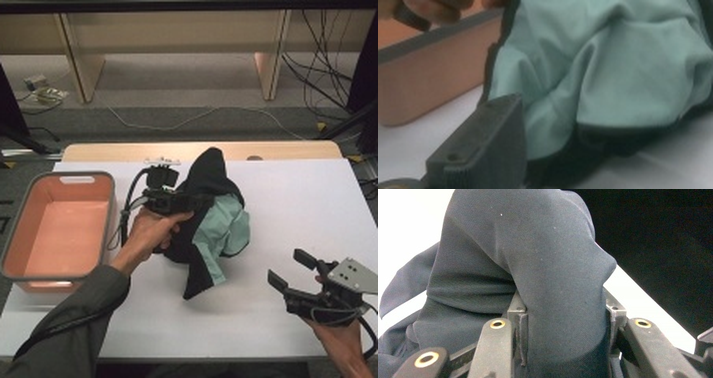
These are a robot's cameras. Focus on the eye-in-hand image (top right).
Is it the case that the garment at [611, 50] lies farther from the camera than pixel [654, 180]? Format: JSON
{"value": false}

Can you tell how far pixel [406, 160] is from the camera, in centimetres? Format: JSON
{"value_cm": 36}

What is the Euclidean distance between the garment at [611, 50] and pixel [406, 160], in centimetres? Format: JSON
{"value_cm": 24}

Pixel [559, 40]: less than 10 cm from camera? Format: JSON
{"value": false}

